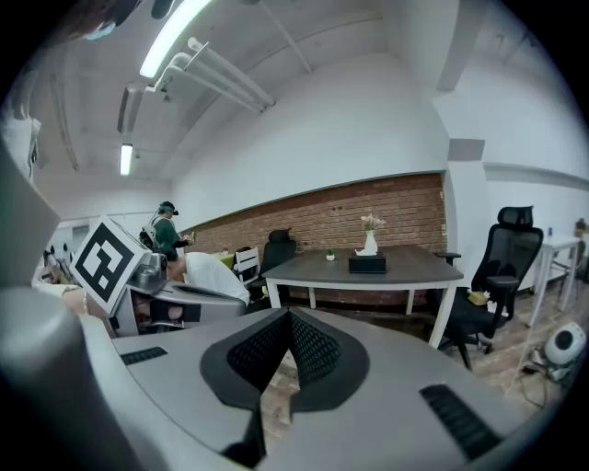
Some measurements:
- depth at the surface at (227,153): 191 centimeters
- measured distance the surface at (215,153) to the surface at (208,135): 55 centimeters
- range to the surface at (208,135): 208 centimeters
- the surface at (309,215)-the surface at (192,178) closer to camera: the surface at (309,215)
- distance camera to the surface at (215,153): 205 centimeters
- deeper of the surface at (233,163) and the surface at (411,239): the surface at (233,163)
